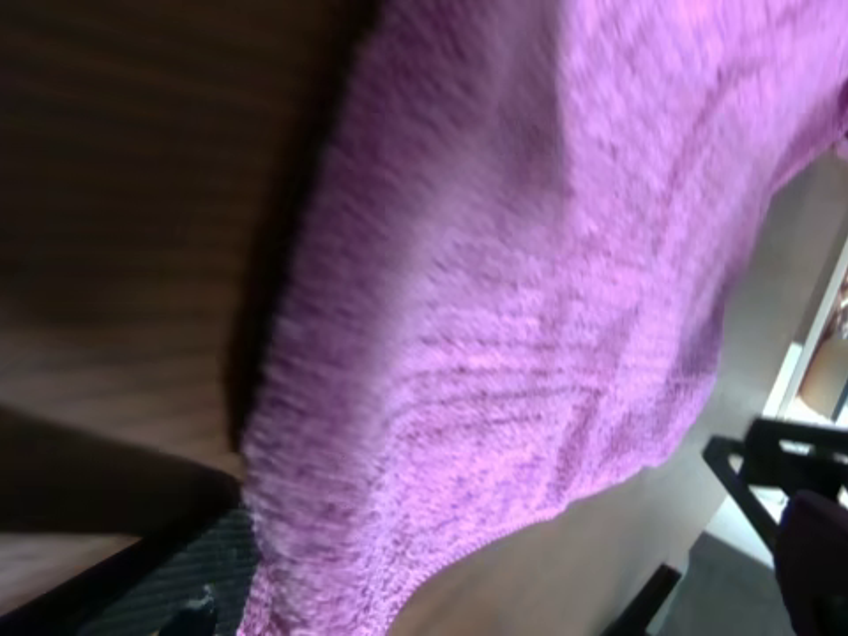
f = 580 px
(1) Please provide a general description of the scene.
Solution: A soft piece of cloth occupies the centre of the view, lying over a flat surface and seen from very close range. Dark, blurred objects that appear to be parts of a gripper intrude at the lower edges. Brighter, indistinct background items are visible at the right edge.
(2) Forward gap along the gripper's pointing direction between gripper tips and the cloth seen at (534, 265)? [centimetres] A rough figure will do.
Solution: ~6 cm
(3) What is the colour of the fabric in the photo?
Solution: The fabric is a pinkish purple.
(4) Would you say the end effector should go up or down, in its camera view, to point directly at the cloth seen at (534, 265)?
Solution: Up
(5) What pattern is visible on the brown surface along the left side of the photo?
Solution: The brown surface bears a streaked pattern resembling wood grain.
